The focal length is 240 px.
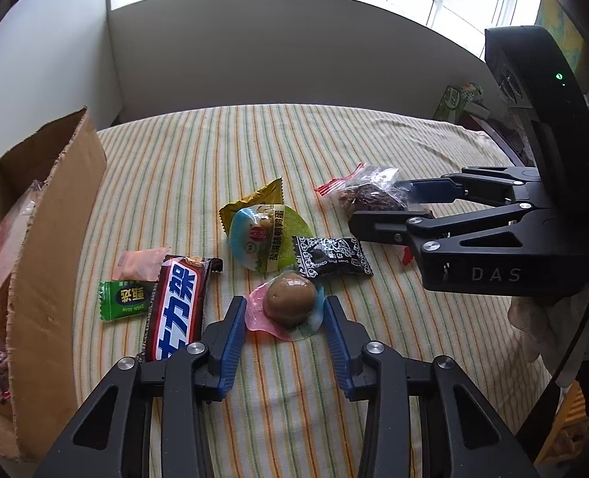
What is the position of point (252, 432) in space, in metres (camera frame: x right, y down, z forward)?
(-0.019, 0.093, 0.087)

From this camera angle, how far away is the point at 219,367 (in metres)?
0.071

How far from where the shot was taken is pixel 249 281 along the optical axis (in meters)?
0.134

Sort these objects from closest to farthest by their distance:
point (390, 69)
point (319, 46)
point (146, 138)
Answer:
point (146, 138), point (319, 46), point (390, 69)

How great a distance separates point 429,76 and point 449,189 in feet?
2.620

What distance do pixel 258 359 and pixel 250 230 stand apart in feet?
0.223

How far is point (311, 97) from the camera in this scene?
2.094ft

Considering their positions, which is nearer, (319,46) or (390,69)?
(319,46)

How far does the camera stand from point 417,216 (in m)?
0.110

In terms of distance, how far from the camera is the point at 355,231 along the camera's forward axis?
14.4cm

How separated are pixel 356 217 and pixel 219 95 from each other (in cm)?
62.9

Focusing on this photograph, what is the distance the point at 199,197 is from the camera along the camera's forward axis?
0.532ft

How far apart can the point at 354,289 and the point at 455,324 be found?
8.3cm

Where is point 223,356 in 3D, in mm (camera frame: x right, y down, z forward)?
(-25, 42, 76)

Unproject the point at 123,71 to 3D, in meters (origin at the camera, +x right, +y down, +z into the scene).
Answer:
(-0.452, -0.452, 0.399)

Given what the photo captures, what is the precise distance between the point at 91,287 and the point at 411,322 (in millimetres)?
205

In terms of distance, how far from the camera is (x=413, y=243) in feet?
0.329

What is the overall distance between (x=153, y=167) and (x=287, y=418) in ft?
0.682

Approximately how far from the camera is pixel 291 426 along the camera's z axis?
0.298ft

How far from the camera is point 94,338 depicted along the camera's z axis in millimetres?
94

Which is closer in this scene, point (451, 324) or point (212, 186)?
point (451, 324)

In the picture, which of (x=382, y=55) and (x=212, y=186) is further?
(x=382, y=55)

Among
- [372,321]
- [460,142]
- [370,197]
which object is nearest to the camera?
[372,321]
